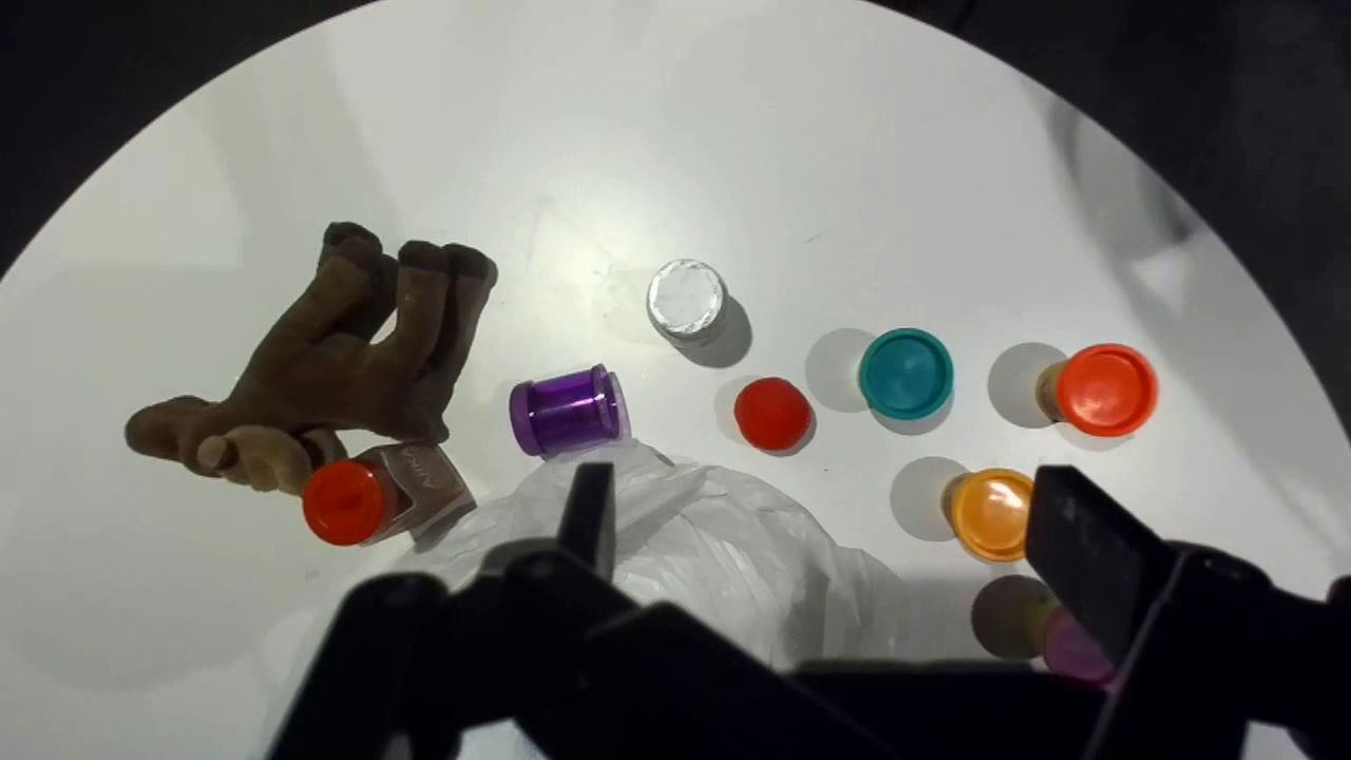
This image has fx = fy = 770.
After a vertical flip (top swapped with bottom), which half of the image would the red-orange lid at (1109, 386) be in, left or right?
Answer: right
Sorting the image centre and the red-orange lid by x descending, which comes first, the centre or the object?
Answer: the object
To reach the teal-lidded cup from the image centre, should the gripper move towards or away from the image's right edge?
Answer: towards
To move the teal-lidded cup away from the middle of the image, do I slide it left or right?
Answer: right
